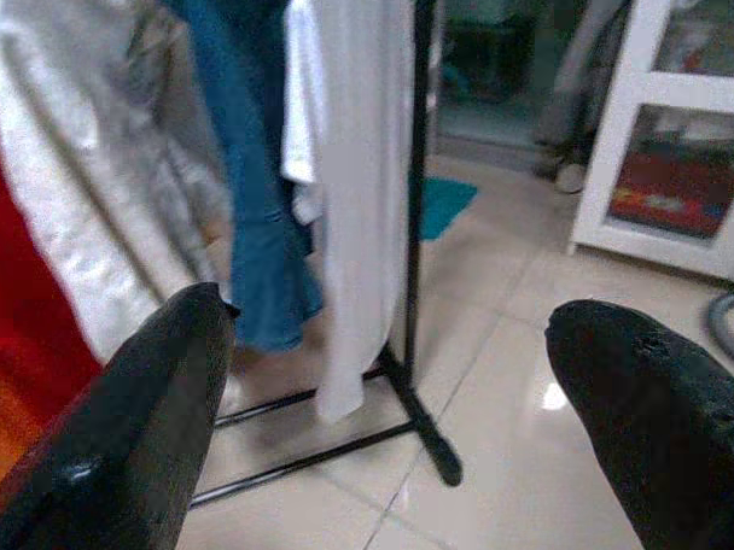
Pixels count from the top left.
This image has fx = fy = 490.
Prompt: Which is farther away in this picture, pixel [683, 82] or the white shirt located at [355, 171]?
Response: pixel [683, 82]

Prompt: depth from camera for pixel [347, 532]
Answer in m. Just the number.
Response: 0.761

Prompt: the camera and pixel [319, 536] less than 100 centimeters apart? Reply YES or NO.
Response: YES

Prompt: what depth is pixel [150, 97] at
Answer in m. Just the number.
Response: 0.468

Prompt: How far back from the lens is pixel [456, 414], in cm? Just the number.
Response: 92.2

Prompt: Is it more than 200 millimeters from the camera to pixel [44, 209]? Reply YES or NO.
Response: YES

